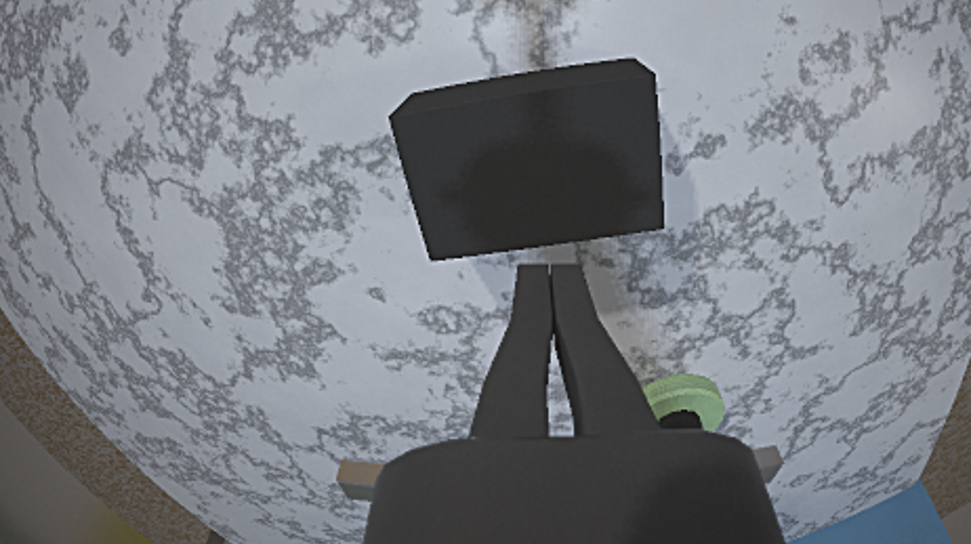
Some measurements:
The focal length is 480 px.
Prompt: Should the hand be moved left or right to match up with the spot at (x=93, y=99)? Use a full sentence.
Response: The lateral correction needed for the spot at (x=93, y=99) is to the left.

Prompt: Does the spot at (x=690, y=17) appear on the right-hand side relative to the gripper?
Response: Yes.

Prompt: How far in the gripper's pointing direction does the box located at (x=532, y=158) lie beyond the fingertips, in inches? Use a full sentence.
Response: The fingertips would draw level with the box located at (x=532, y=158) after a forward move of 3.8 in.

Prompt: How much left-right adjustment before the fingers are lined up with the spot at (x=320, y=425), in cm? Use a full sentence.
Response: Taken left-right from the claw, the spot at (x=320, y=425) is located 20.8 cm left.

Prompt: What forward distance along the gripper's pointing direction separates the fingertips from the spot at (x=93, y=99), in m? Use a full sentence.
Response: The along-axis distance from the fingertips to the spot at (x=93, y=99) works out to 0.158 m.

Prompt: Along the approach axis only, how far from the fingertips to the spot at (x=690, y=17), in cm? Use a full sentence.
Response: Along the tool axis, the spot at (x=690, y=17) sits beyond the tool tip by 14.9 cm.

